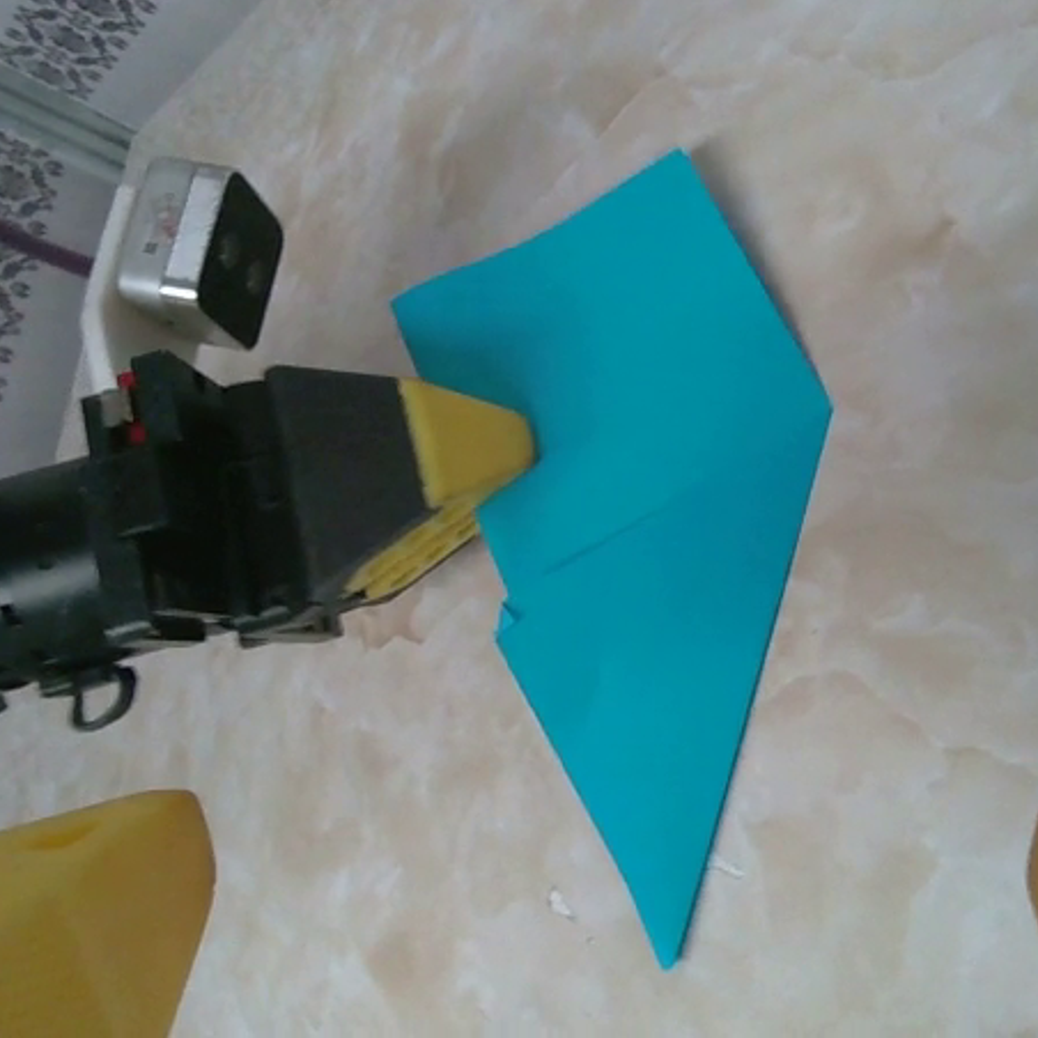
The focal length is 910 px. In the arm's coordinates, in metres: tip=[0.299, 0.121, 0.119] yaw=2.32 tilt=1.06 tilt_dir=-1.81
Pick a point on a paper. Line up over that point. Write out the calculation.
Paper: at (630, 331)
Where the gripper would land: (1028, 836)
Offset right in the picture: about -0.078 m
Offset up in the picture: about 0.130 m
Picture right, in the arm's axes = (cos(yaw), sin(yaw)) = (cos(2.32), sin(2.32)) = (-0.681, 0.732)
Picture up, in the arm's axes = (-sin(yaw), cos(yaw)) = (-0.732, -0.681)
Move = offset right * picture right + offset up * picture up = -0.078 * (-0.681, 0.732) + 0.130 * (-0.732, -0.681) = (-0.042, -0.146) m
New position = tip + move = (0.299, 0.121) + (-0.042, -0.146) = (0.257, -0.025) m
Length of the move = sqrt((-0.042)^2 + (-0.146)^2) = 0.152 m
Lined up already (within 0.02 m)? 0.152 >= 0.02, so no
